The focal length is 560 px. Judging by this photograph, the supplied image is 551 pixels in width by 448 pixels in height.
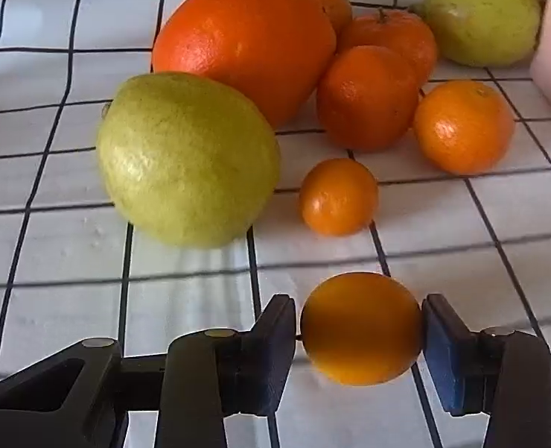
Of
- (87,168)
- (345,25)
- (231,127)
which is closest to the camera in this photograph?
(231,127)

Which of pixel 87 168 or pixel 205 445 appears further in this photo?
pixel 87 168

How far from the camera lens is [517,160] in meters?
0.24

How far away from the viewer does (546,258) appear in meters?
0.20

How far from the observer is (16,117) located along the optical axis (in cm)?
27.0

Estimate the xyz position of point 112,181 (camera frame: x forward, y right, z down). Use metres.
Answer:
(0.179, -0.054, -0.013)

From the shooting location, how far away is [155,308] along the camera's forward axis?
19.2cm

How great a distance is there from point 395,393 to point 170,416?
10.9 centimetres

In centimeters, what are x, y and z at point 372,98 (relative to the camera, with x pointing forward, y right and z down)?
(22.1, 3.9, -5.1)

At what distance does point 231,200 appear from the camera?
0.592 feet

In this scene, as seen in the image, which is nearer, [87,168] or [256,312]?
[256,312]

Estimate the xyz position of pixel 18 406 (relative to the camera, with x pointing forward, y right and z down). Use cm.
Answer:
(8.0, -4.2, 3.0)

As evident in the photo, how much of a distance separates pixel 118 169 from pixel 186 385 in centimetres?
10.6

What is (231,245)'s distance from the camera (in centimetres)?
21.1

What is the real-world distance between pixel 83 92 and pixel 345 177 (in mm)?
165

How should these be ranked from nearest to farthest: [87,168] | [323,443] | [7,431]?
[7,431], [323,443], [87,168]

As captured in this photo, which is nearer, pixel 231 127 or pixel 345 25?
pixel 231 127

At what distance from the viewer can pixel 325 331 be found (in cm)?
13.8

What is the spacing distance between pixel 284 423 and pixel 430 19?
22.2 cm

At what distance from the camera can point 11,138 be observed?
259mm

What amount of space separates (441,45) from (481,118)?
88 mm

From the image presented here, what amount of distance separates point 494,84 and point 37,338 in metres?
0.26

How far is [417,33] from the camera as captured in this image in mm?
256
